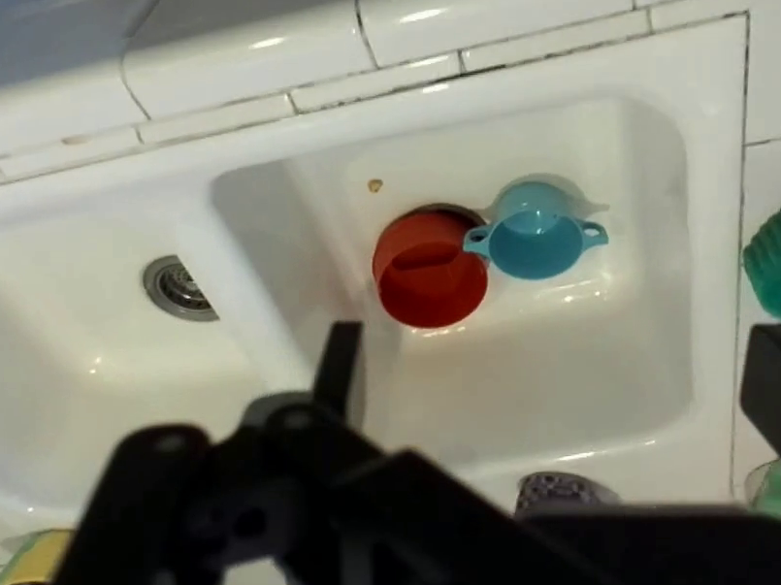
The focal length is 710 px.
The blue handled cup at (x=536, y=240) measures 9.9 cm across.
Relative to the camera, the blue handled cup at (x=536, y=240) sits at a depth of 76.1 cm.
